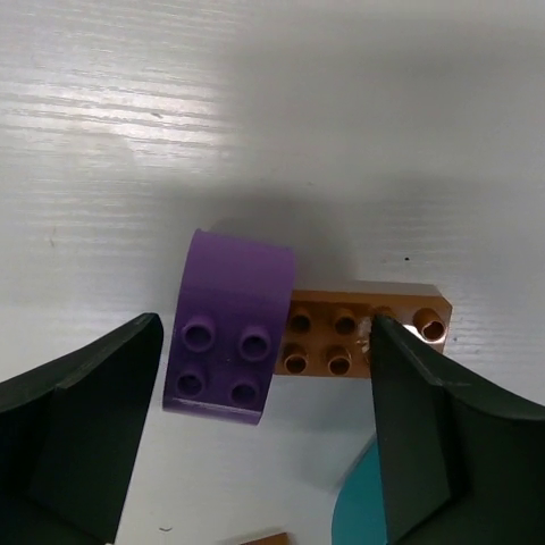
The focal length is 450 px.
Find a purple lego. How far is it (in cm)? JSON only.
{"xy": [235, 290], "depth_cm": 12.3}
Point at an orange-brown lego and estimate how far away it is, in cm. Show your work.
Position in the image: (329, 323)
Endpoints: (362, 377), (365, 283)
Size in pixels = √((365 − 362)² + (377 − 283)²) = 94 px
Physical size ≈ 3.5 cm
Distance from the camera = focal length × physical size / size in pixels = 450 × 3.5 / 94 = 16.8 cm
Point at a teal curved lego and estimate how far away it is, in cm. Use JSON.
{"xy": [359, 519], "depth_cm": 17.2}
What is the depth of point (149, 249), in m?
0.158
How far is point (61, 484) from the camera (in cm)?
8.3
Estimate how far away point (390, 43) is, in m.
0.138
